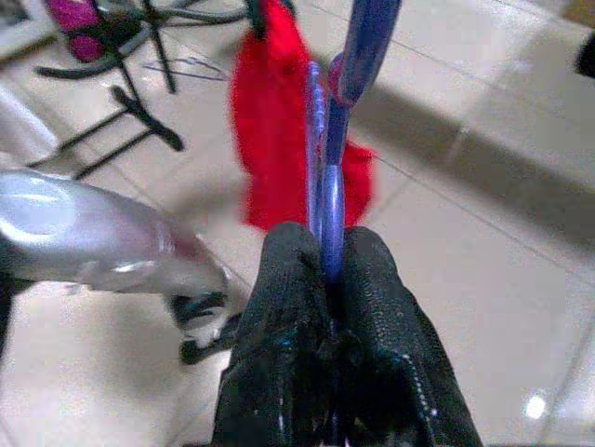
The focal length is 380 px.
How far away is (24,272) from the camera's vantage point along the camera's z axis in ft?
1.024

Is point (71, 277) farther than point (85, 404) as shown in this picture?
No

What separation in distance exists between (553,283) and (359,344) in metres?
1.048

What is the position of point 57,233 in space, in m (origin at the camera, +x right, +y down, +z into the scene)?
(-0.197, 0.012, 0.314)

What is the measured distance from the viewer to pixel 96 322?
89.4cm

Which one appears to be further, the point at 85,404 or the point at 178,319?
the point at 85,404

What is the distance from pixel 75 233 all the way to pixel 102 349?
0.657m

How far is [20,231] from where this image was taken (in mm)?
298

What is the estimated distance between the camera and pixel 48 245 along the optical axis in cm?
30.9

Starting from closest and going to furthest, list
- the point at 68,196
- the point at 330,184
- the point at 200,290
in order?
the point at 330,184 < the point at 68,196 < the point at 200,290

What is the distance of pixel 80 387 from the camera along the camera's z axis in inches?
32.41

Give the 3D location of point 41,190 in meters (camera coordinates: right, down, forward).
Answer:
(-0.214, -0.024, 0.319)

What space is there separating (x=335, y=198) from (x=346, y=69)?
0.105ft

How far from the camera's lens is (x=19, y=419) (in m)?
0.799

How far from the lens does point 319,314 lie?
0.207 ft

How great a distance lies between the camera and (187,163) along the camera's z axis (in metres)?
1.149

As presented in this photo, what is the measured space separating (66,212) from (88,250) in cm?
3.7

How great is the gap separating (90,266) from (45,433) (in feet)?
2.240

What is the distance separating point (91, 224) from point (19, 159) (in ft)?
2.916

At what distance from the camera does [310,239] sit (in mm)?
82

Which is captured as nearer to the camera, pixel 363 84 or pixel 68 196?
pixel 363 84

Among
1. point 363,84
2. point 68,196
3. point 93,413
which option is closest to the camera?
point 363,84

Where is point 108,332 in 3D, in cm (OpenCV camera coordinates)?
(-43.4, 26.7, 88.0)
